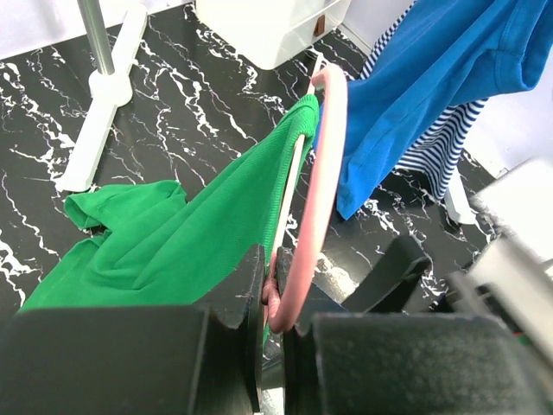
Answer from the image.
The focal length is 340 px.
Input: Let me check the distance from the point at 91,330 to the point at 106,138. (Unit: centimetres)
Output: About 52.9 centimetres, straight-line.
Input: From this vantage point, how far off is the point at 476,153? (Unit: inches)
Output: Somewhere near 25.7 inches.
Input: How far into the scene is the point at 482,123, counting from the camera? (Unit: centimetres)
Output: I'd estimate 68.9 centimetres.
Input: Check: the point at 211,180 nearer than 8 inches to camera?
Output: No.
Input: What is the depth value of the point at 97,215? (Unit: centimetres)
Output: 40.5 centimetres, roughly.
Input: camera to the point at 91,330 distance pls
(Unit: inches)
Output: Estimated at 1.3 inches.
